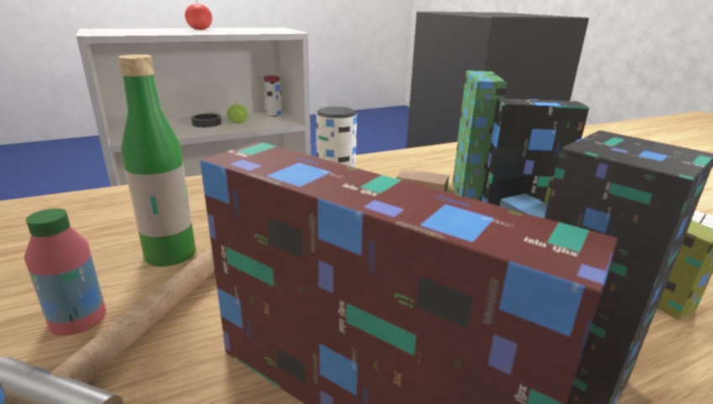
What is the true 3D distance from the bottle at [63, 273] to the box at [394, 285]?
[1] 232 cm
[2] 118 cm
[3] 31 cm
[4] 60 cm
=> [3] 31 cm
Tell me how far into the scene the box at [394, 285] sits, measured from the camera.
[1] 13 cm
[2] 25 cm
[3] 46 cm
=> [2] 25 cm
Camera-to-pixel [271, 276] range?
[1] 31 cm
[2] 66 cm
=> [1] 31 cm
distance from camera to the bottle at [63, 273]?
[1] 80 cm
[2] 55 cm
[3] 116 cm
[4] 38 cm
=> [4] 38 cm
For this photo, is the can at [336, 135] or pixel [226, 189] closer to the camera?
[1] the can at [336, 135]
[2] pixel [226, 189]
=> [2] pixel [226, 189]
How far does the can at [336, 135] sit from pixel [339, 282]?
[1] 46 cm
[2] 98 cm
[3] 458 cm
[4] 212 cm
=> [1] 46 cm
How much farther off is pixel [125, 58] than pixel [431, 270]?
[1] 13 cm
[2] 20 cm
=> [2] 20 cm
